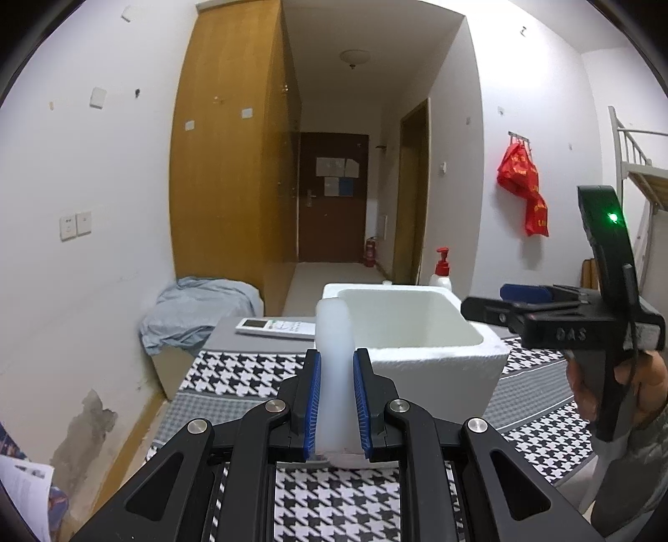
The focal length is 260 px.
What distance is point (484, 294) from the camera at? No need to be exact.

About 148 cm.

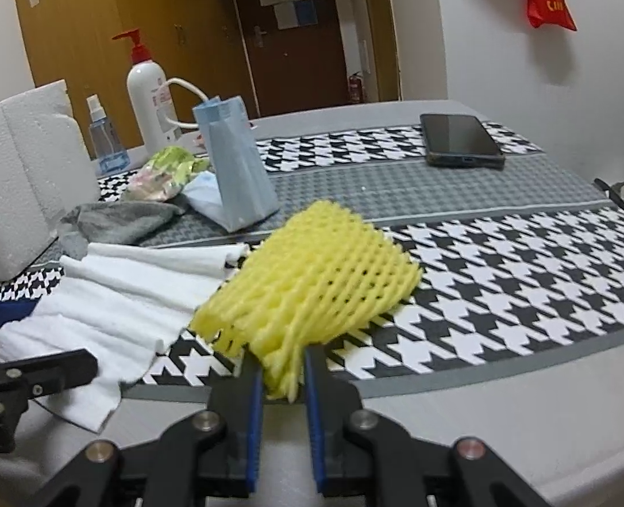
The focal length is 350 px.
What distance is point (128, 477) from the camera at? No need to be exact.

About 6 cm.

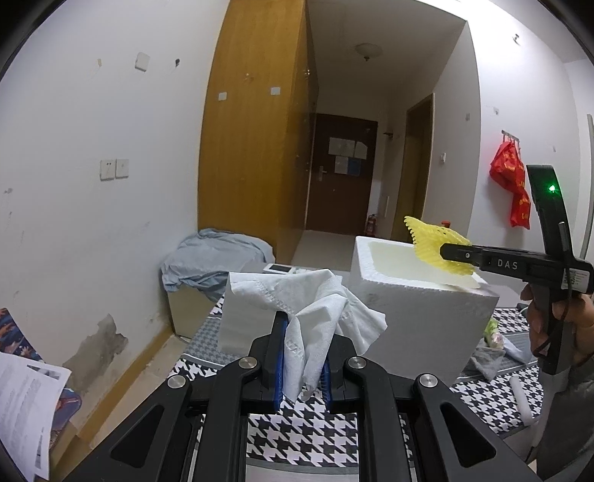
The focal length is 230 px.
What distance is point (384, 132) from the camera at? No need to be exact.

About 347 cm.

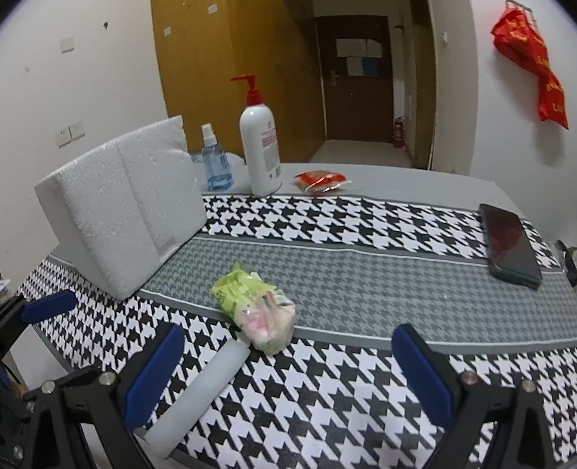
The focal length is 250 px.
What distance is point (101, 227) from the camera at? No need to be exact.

About 19 cm.

